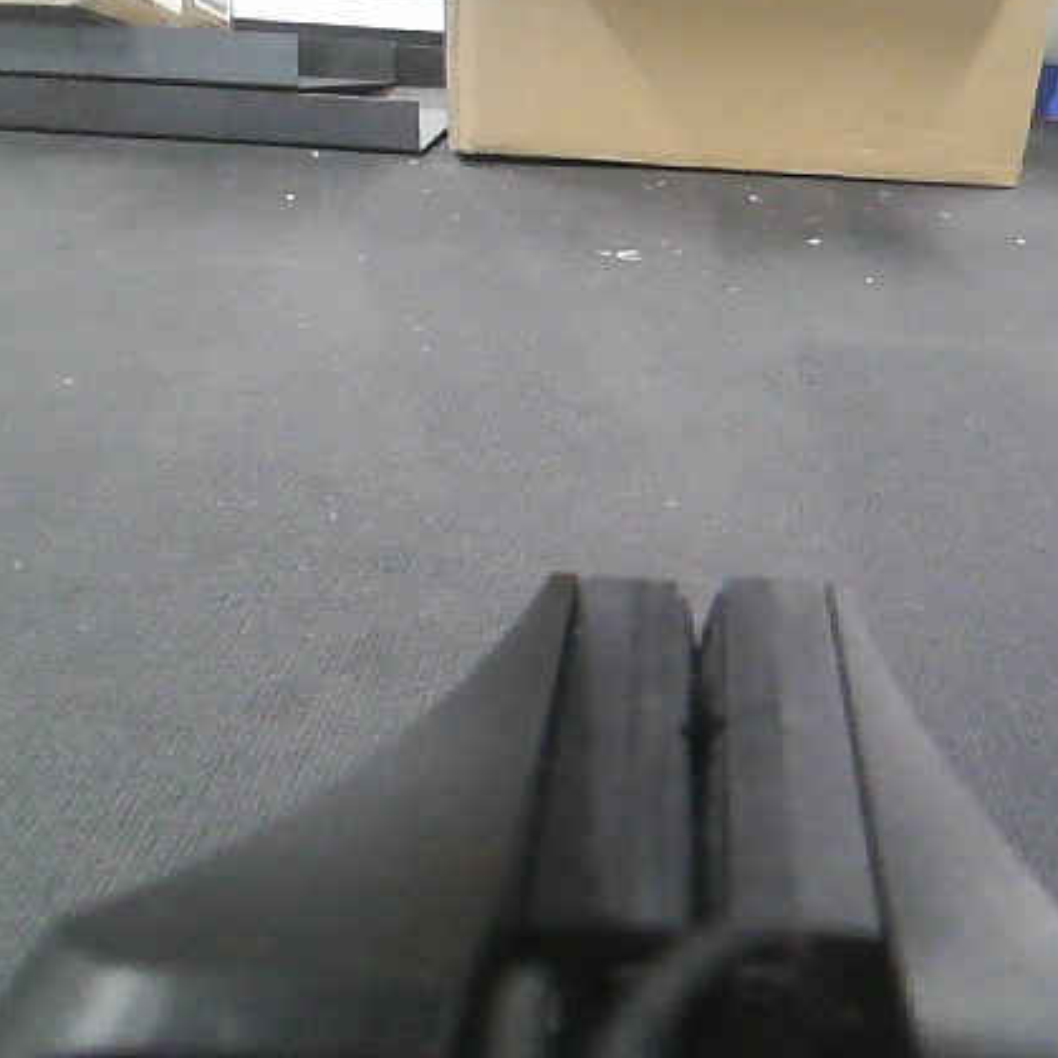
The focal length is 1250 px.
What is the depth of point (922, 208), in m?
0.893
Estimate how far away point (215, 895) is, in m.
0.066
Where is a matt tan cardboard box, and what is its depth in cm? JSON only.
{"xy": [771, 8], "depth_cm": 90.8}
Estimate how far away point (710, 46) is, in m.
0.913
